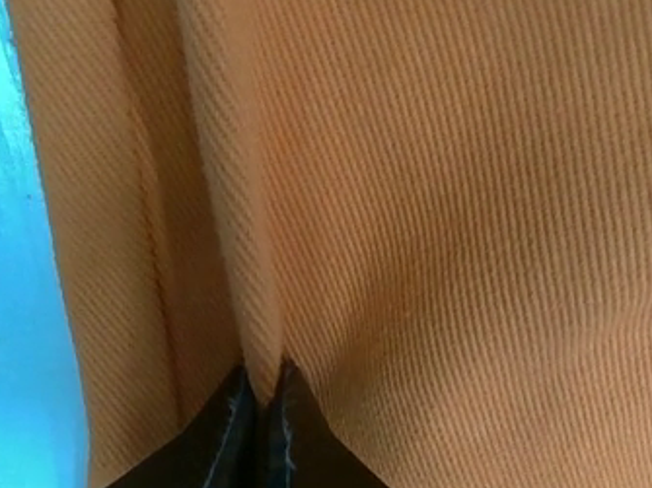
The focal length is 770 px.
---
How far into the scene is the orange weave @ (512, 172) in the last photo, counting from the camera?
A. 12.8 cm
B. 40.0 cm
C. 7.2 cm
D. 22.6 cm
A
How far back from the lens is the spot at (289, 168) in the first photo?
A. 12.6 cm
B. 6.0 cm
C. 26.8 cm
A
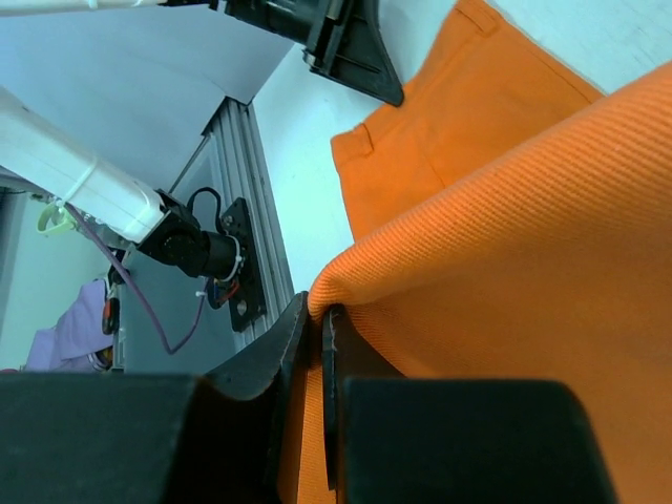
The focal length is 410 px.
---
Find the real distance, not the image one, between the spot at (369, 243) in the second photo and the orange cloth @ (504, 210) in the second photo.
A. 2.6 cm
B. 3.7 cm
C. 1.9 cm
B
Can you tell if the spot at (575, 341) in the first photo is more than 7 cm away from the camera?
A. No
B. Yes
B
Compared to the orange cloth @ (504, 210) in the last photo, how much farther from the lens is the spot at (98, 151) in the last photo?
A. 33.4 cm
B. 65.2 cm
B
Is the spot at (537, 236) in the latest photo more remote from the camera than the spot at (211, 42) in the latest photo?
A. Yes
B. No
B
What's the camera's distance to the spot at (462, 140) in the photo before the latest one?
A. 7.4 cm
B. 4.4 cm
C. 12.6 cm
C
